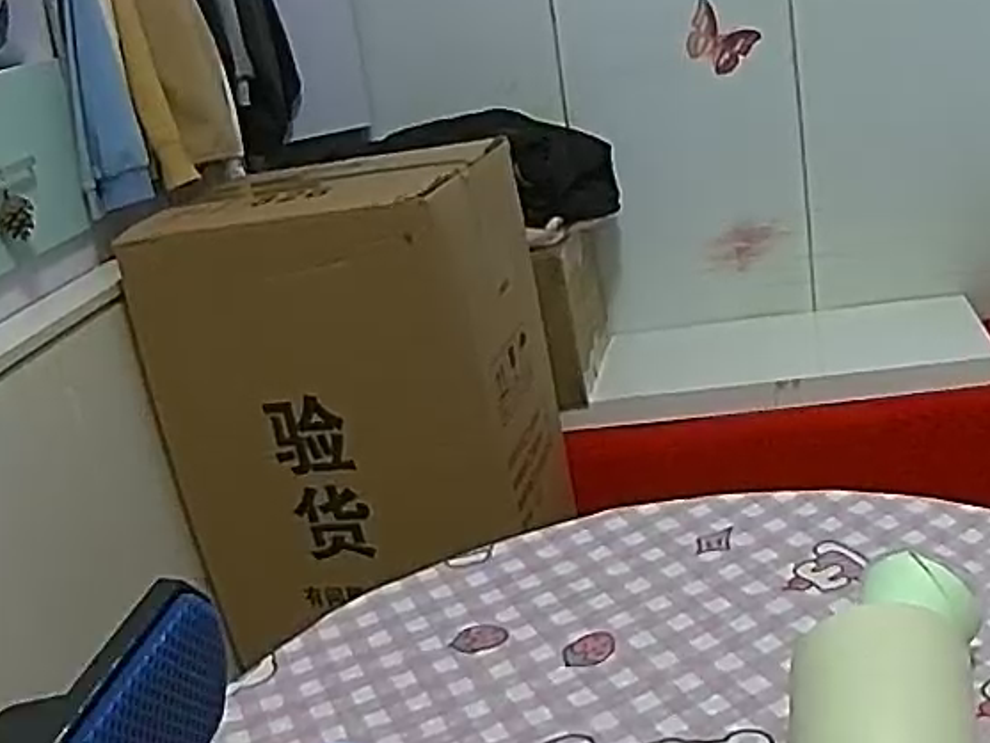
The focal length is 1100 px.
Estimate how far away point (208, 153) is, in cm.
142.9
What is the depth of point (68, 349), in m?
1.144
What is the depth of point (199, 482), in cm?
130.7
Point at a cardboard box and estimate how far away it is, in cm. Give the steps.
Pixel: (569, 271)
Edge pixels: (568, 409), (571, 226)
Apparent size = √((571 − 568)² + (409 − 226)²) = 183 px
Actual size ≈ 28.7 cm
Distance from the camera = focal length × actual size / apparent size = 1100 × 28.7 / 183 = 172.5 cm
